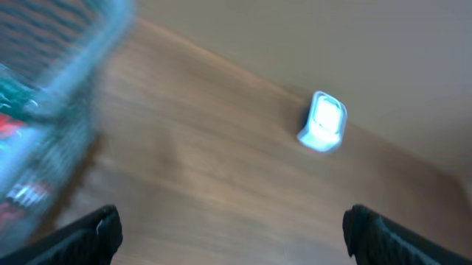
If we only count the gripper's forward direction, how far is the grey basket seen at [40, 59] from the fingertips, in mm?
It's 274 millimeters.

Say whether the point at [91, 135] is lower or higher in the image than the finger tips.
The point at [91, 135] is higher in the image.

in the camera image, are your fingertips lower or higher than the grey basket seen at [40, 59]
The fingertips are lower in the camera image.

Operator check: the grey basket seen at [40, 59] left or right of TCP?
I'm going with left.

